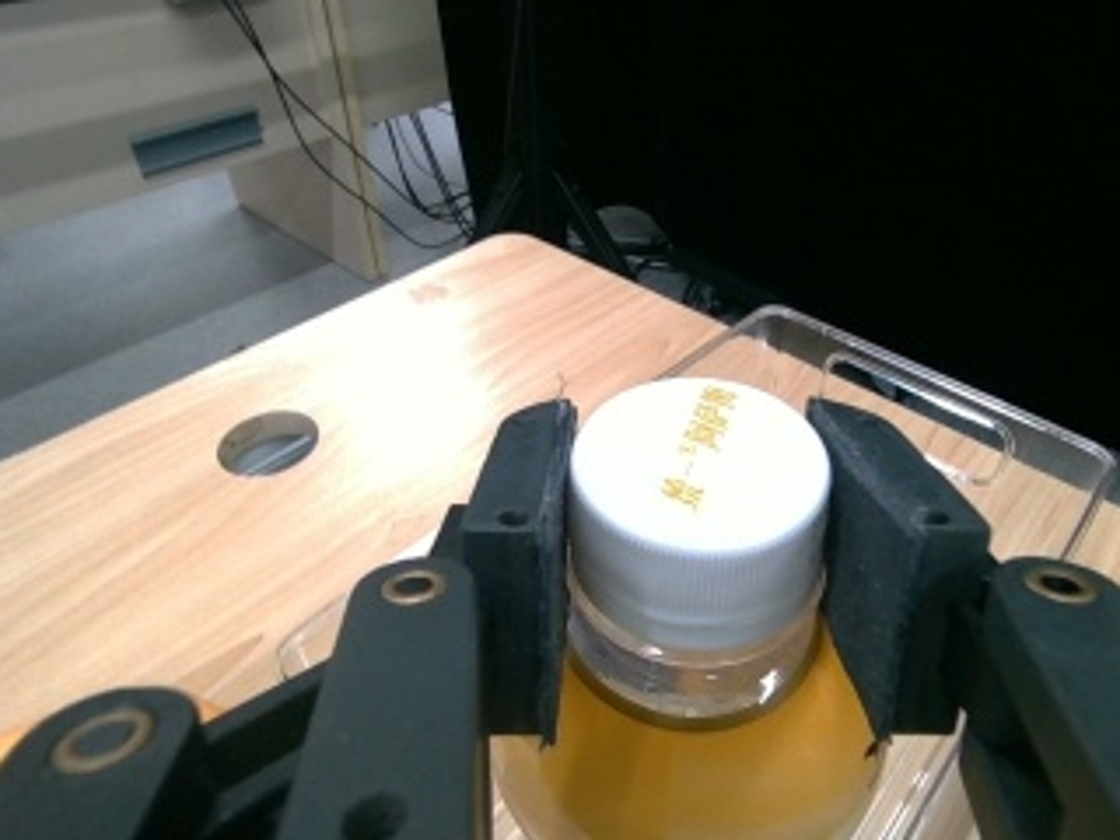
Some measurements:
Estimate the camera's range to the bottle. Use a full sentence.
Along the camera's viewing axis, the bottle is 9.0 centimetres out.

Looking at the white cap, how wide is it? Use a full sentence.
The width of the white cap is 2.8 centimetres.

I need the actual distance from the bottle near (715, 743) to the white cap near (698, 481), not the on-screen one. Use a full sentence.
The estimated distance from the white cap near (698, 481) to the bottle near (715, 743) is 3.2 centimetres.

